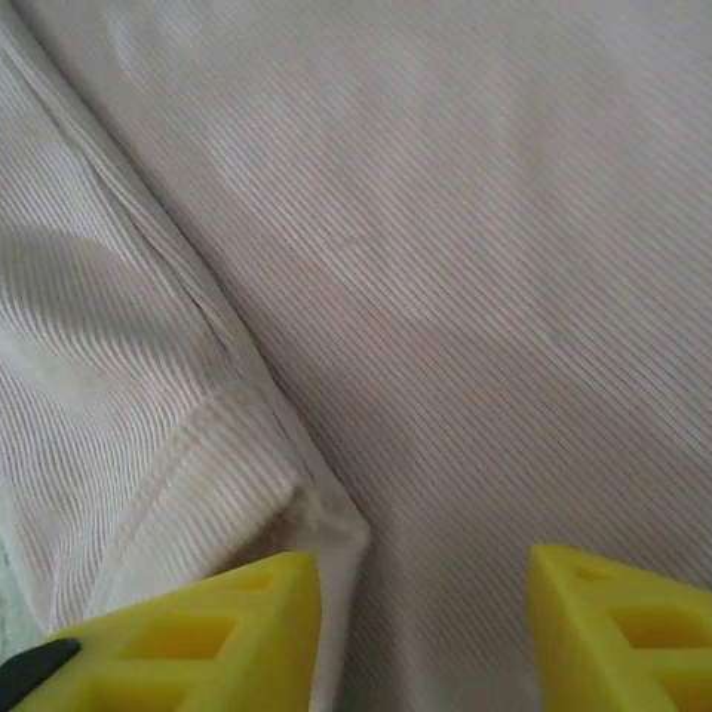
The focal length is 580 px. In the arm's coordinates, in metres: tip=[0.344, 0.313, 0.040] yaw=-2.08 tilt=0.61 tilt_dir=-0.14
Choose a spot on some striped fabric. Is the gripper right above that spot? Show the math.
Striped fabric: pixel (549, 255)
Where the gripper would land: (451, 546)
Error right in the image ≈ 0.021 m
Error up in the image ≈ 0.056 m
Image right, in the arm's axes = (cos(yaw), sin(yaw)) = (cos(-2.08), sin(-2.08)) = (-0.487, -0.873)
Image up, in the arm's axes = (-sin(yaw), cos(yaw)) = (0.873, -0.487)
Move = error right × image right + error up × image up = 0.021 × (-0.487, -0.873) + 0.056 × (0.873, -0.487) = (0.039, -0.046) m
Goal = tip + move = (0.344, 0.313) + (0.039, -0.046) = (0.383, 0.267) m
Distance to move = √(0.039² + (-0.046)²) = 0.060 m
Lined up (within 0.02 m)? 0.060 ≥ 0.02, so no
